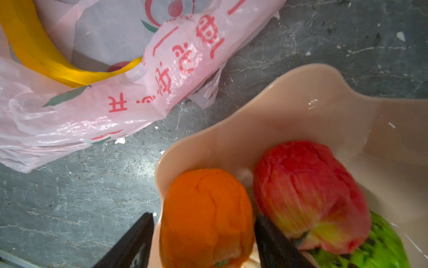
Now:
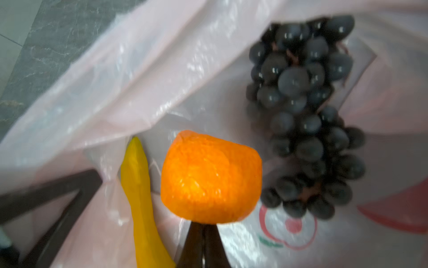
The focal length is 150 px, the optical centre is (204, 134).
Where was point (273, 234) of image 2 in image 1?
[158, 21]
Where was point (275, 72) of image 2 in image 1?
out of view
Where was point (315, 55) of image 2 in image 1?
out of view
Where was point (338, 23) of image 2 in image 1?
out of view
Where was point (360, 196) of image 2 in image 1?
out of view
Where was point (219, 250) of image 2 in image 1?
on the gripper
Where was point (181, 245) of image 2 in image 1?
[75, 48]
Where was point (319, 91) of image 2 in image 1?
out of view
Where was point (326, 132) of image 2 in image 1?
out of view
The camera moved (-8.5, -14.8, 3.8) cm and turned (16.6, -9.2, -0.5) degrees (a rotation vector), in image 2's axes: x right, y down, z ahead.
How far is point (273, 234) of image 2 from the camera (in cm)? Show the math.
In image 1: (158, 21)
Lens distortion: small, but non-square pixels can throw off triangulation
Depth ≈ 14.2 cm
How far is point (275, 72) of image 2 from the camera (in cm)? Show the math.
In image 1: out of view, so can't triangulate
Depth ≈ 11.1 cm
